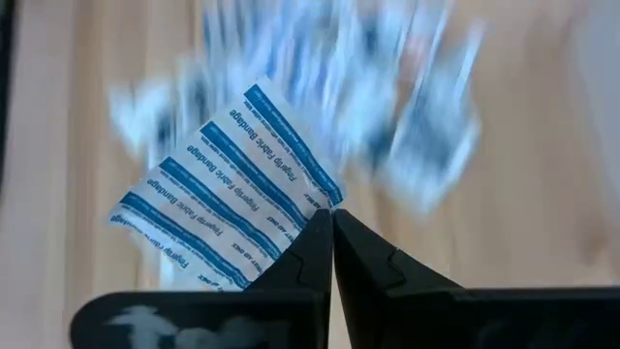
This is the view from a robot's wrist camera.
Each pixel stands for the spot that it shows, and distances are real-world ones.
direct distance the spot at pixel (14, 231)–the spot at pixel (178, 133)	16.9 centimetres
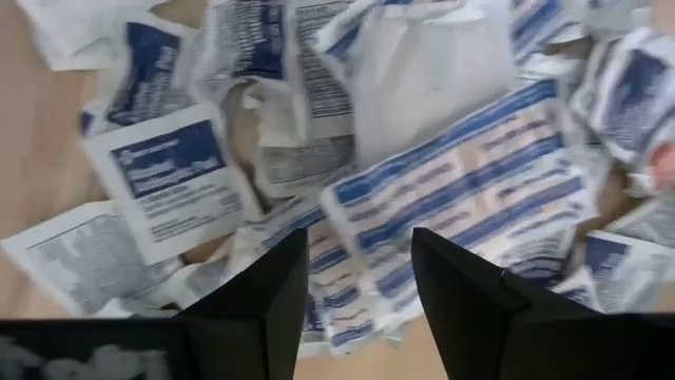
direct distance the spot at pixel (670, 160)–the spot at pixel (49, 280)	24.9 centimetres
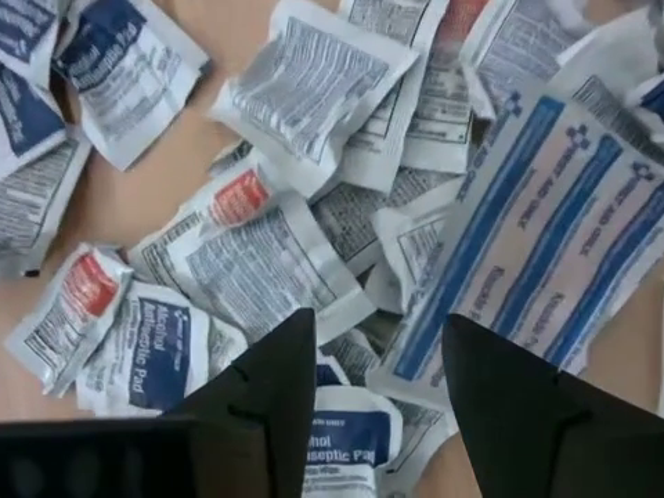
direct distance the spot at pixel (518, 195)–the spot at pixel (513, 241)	1.2 centimetres
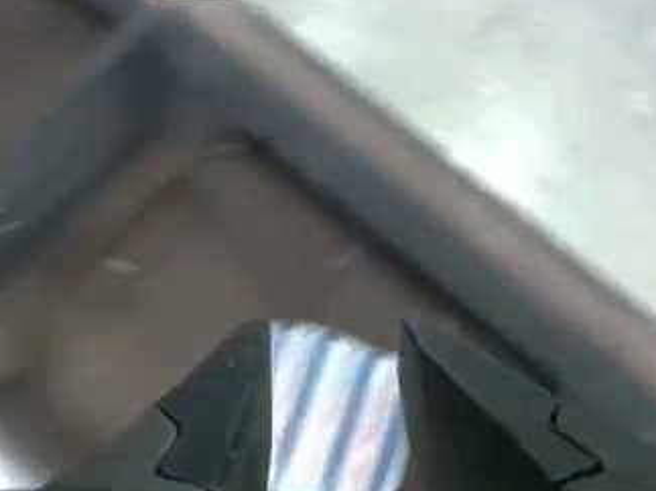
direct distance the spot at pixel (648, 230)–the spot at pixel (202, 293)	111.1 centimetres
